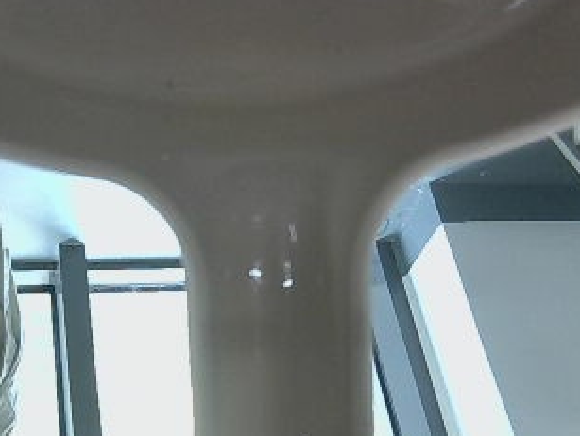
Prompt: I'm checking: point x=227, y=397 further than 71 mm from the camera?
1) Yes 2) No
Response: 1) Yes

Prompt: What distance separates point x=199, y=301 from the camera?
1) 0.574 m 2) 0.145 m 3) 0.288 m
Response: 2) 0.145 m

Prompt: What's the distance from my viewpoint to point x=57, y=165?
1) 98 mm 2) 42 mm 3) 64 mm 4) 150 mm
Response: 4) 150 mm

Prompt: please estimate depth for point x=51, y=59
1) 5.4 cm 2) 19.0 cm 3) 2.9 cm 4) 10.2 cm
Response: 2) 19.0 cm

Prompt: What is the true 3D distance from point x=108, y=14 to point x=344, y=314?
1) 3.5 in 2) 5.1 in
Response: 1) 3.5 in

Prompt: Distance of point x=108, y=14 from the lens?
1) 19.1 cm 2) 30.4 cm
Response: 1) 19.1 cm

